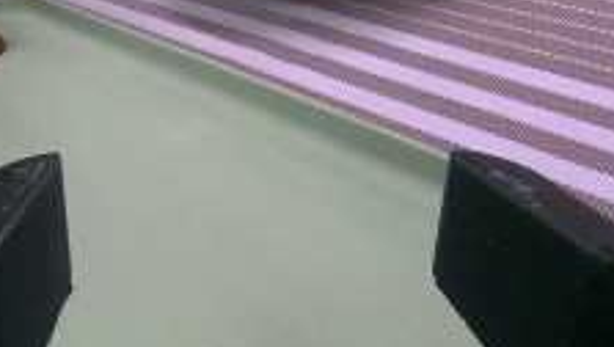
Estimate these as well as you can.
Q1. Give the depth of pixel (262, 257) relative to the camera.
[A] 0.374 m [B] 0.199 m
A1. B

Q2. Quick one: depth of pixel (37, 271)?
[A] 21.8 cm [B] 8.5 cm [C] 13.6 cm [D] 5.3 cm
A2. B

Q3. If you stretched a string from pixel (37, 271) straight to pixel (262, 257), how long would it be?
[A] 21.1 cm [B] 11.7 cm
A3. B

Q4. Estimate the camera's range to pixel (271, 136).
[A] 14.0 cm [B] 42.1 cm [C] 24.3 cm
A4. C

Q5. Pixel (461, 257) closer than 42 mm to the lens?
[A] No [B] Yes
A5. A

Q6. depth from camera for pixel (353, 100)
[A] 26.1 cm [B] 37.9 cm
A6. A

